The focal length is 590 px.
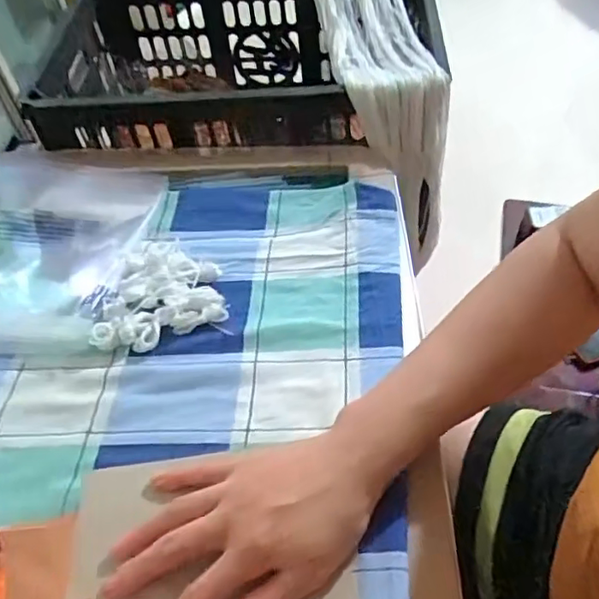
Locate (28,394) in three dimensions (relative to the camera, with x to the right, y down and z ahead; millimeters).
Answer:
(-194, 69, 441)

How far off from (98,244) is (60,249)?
37 millimetres

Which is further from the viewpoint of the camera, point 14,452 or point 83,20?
point 83,20

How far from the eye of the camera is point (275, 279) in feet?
1.613

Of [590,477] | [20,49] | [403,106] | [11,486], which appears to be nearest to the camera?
[11,486]

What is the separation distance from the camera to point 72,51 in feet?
2.600

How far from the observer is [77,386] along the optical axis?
0.440 meters

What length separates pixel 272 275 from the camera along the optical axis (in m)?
0.495

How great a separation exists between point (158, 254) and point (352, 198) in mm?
176

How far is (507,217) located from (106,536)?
83.4 cm

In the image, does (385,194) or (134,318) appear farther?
(385,194)

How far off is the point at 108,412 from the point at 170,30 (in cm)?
62.2

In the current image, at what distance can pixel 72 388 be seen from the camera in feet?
1.445

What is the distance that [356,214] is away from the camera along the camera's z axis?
1.711 ft

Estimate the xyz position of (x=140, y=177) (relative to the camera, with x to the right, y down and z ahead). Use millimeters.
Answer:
(-155, -120, 598)

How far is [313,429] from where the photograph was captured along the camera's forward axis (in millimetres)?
400

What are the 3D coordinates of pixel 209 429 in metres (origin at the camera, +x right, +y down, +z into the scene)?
(-0.061, 0.090, 0.409)

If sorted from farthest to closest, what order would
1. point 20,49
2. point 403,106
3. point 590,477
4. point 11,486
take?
point 20,49 > point 403,106 > point 590,477 > point 11,486

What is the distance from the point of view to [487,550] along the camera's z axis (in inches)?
19.48

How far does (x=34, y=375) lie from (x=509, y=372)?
0.340 metres

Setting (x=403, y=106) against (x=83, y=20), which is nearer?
(x=403, y=106)

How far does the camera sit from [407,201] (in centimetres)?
66.4

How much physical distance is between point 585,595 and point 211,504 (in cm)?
24.8
